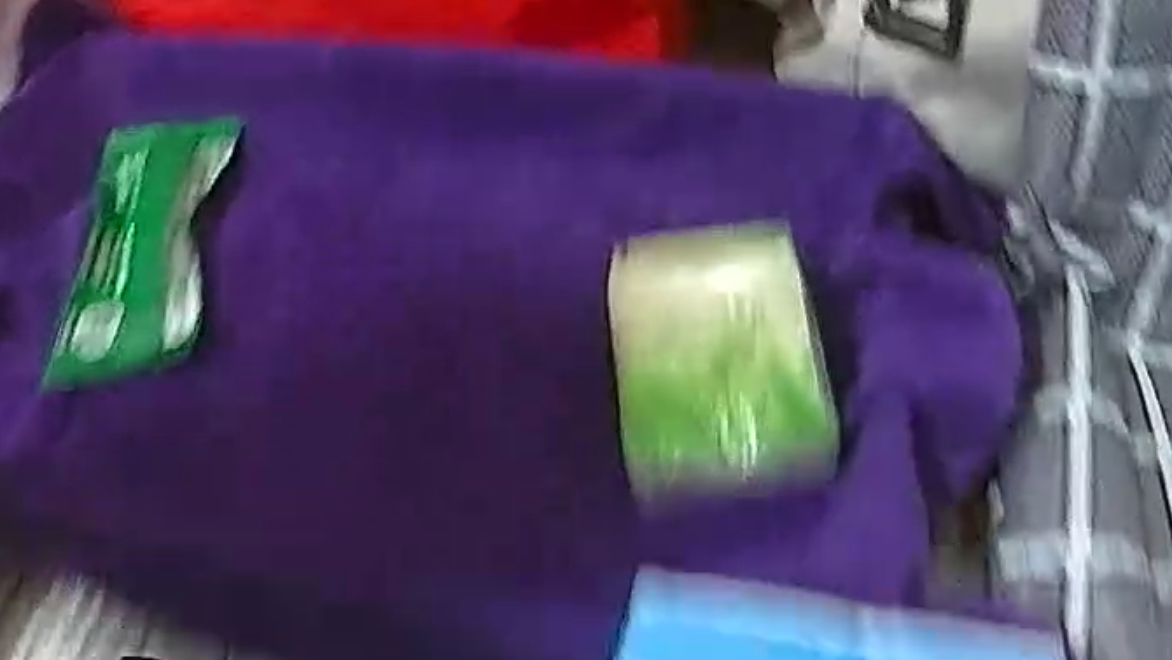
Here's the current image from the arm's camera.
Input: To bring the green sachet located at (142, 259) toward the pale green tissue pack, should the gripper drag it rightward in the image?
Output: yes
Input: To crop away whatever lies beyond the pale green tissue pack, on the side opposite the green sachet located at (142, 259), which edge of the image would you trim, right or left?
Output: right
